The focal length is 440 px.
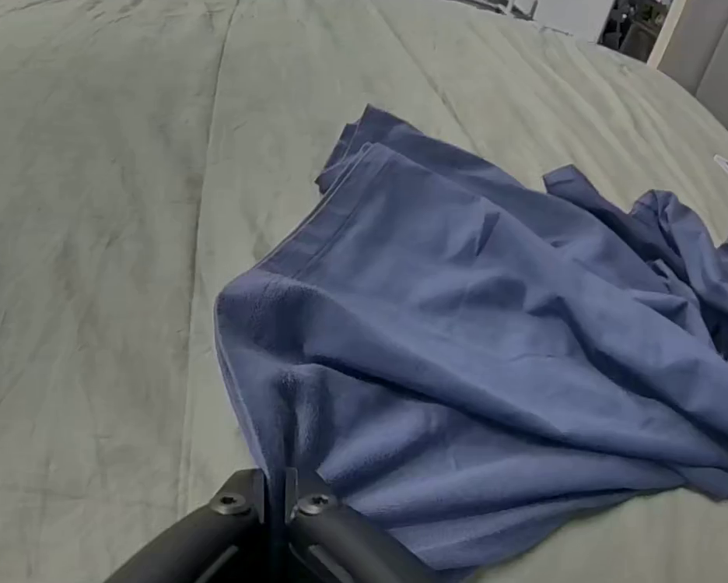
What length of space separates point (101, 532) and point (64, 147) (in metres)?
0.257

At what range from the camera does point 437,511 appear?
0.152 m

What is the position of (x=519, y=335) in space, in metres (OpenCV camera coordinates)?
(0.079, 0.022, 0.217)

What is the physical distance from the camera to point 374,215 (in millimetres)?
244

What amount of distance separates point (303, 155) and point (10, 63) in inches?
14.20

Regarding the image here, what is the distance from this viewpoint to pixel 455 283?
226 millimetres

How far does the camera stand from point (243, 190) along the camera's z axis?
0.259 meters

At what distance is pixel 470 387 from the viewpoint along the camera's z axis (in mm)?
178

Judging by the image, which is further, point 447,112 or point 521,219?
point 447,112

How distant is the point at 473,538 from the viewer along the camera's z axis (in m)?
0.150

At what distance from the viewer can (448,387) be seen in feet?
0.581

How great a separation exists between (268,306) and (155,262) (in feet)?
0.267

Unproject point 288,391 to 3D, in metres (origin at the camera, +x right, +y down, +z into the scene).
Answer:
(-0.026, 0.036, 0.154)

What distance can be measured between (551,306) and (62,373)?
0.795 ft

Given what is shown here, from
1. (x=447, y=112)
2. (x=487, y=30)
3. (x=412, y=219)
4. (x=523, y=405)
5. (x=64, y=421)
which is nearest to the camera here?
(x=64, y=421)

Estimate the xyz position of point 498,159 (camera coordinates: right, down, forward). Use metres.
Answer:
(0.117, -0.110, 0.359)

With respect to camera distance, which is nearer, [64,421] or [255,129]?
[64,421]

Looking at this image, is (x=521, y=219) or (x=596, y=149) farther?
(x=596, y=149)

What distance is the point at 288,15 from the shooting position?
507 mm

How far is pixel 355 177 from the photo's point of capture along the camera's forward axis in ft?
0.827

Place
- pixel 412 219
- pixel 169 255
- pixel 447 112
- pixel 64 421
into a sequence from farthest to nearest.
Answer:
pixel 447 112, pixel 412 219, pixel 169 255, pixel 64 421

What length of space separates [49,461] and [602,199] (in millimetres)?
383

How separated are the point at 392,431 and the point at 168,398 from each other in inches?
3.62
